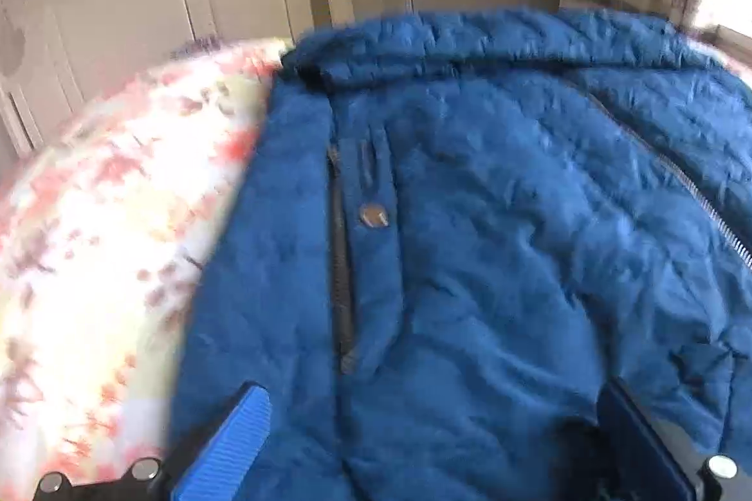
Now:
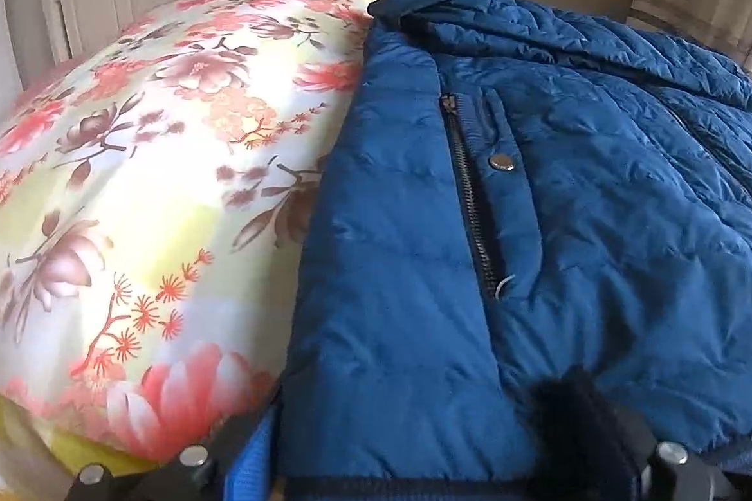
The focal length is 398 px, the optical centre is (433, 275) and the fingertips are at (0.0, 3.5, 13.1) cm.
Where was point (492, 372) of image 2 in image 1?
[331, 457]
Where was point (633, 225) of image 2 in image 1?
[505, 262]
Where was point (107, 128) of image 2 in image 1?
[41, 250]
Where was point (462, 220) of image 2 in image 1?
[327, 294]
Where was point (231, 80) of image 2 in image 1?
[140, 177]
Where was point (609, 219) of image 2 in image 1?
[475, 261]
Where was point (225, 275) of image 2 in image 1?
[147, 378]
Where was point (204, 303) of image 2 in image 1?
[133, 404]
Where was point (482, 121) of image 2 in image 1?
[363, 168]
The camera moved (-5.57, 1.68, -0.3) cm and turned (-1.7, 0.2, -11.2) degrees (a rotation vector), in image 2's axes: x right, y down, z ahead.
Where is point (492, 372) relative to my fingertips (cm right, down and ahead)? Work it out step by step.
Same point in image 1: (331, 457)
Lens distortion: too large to triangulate
Depth ~ 10.8 cm
Right of the camera = (x - centre x) * depth / focal length = (492 - 433) * 10.8 / 398 = 1.6 cm
Down from the camera = (y - centre y) * depth / focal length = (372 - 275) * 10.8 / 398 = 2.6 cm
Offset = (right, down, depth) - fingertips = (1.6, 2.6, 10.8) - (0.0, 3.5, 13.1) = (1.6, -0.9, -2.3) cm
Between the fingers? maybe
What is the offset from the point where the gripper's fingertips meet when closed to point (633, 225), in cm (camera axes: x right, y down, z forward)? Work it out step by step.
Same point in image 1: (505, 262)
Lens distortion: too large to triangulate
Depth ~ 15.1 cm
Right of the camera ~ 8.4 cm
Down from the camera ~ -2.1 cm
Offset = (right, down, depth) - fingertips = (8.4, -2.1, 15.1) - (0.0, 3.5, 13.1) = (8.4, -5.6, 2.0) cm
Between the fingers? no
